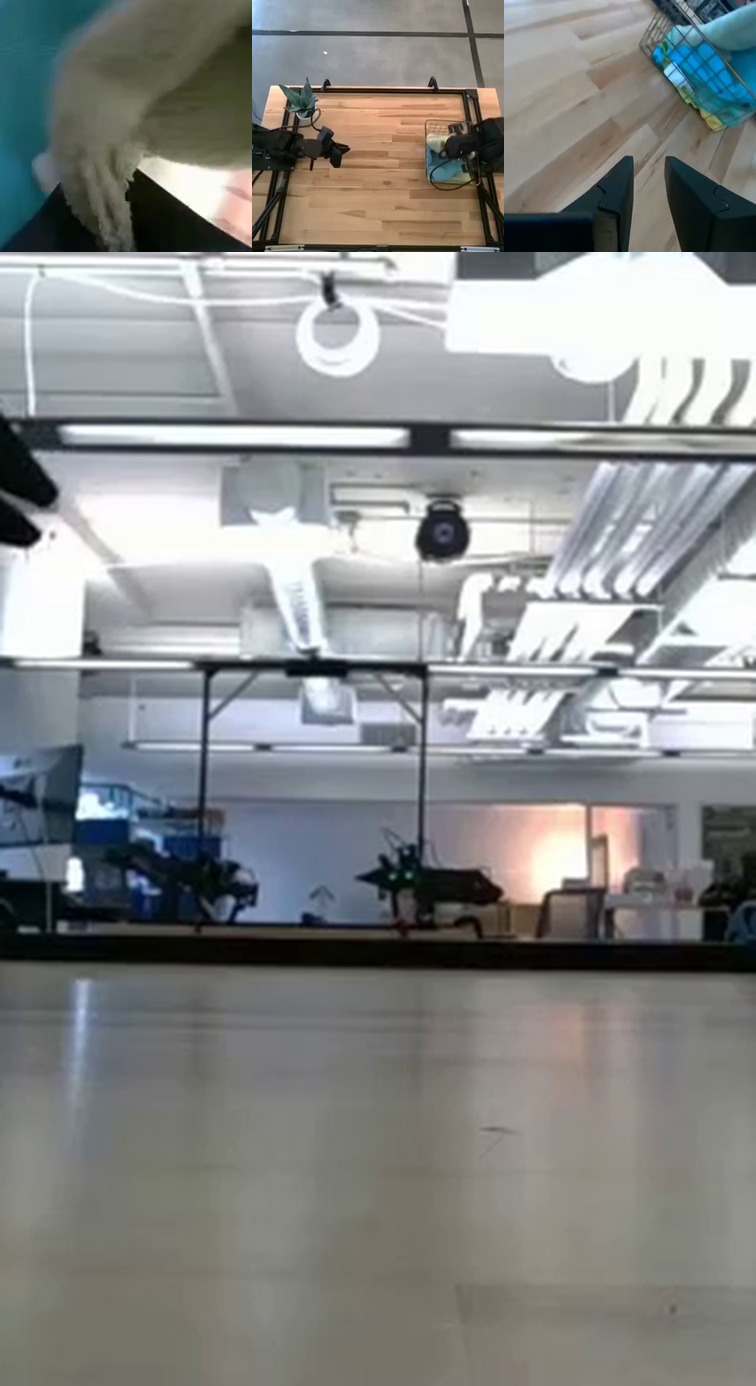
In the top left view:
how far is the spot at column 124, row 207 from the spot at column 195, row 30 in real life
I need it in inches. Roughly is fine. 2 inches
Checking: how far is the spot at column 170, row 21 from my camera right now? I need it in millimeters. 96 millimeters
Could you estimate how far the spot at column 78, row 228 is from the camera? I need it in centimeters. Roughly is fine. 7 centimeters
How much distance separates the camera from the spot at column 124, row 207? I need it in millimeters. 79 millimeters
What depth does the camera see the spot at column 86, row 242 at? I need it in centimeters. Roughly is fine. 6 centimeters
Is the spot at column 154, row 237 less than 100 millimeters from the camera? yes
